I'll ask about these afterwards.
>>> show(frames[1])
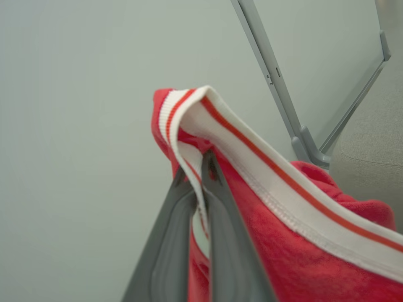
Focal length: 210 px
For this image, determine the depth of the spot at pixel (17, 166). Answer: 13.4 in
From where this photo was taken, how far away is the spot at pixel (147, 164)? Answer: 19.1 in
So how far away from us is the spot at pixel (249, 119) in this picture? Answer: 26.1 in
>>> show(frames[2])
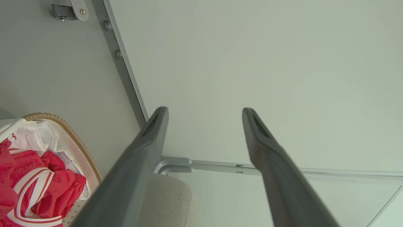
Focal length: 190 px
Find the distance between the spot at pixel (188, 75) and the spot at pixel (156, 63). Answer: 4.9 in
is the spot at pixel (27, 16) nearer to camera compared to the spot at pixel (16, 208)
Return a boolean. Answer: false
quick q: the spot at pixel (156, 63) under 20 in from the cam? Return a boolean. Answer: false
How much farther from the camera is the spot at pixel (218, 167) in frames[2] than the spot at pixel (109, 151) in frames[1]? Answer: 21.5 in
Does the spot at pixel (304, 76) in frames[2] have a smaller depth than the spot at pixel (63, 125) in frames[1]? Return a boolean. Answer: false
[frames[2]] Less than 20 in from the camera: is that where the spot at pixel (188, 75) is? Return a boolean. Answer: false
